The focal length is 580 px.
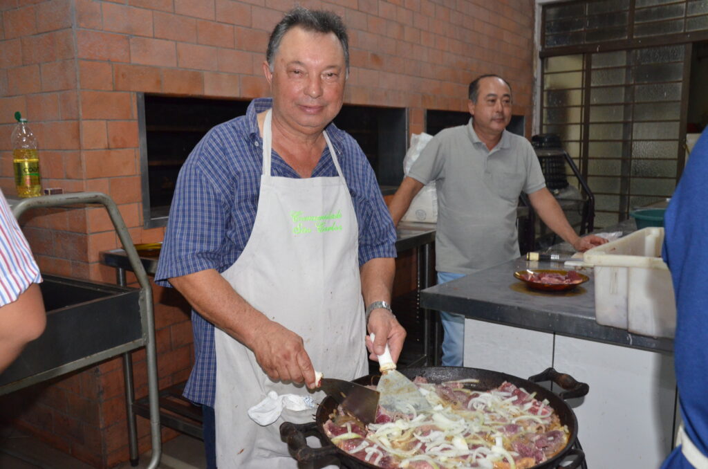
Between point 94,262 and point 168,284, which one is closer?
point 168,284

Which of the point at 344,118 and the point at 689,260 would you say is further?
the point at 344,118

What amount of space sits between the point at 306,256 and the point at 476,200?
1769 mm

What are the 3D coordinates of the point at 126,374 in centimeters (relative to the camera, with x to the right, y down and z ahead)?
(-110, 67, 280)

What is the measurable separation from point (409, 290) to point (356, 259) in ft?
10.1

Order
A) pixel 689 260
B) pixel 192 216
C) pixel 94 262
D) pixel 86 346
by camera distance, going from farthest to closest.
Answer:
pixel 94 262, pixel 86 346, pixel 192 216, pixel 689 260

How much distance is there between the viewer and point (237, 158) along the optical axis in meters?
1.75

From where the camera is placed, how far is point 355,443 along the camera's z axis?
1.40 metres

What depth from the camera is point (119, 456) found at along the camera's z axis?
2.92 metres

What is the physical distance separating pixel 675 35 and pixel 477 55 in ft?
7.51

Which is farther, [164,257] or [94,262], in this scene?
[94,262]

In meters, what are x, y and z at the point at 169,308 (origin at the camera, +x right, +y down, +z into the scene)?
(-0.98, 0.39, 3.07)

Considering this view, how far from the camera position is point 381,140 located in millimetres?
4871

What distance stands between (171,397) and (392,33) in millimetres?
3114

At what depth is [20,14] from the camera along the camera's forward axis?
2.77m

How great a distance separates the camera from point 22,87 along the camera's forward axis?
2846mm

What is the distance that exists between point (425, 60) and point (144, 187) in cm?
286

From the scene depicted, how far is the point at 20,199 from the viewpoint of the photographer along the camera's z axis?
2.44 metres

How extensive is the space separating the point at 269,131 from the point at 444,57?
3691mm

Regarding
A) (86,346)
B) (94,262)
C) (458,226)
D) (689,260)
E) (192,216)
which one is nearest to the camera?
(689,260)

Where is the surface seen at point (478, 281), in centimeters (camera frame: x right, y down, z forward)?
(51, 19, 236)

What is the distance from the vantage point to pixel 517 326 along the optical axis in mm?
2070

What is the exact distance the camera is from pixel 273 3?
11.5 feet
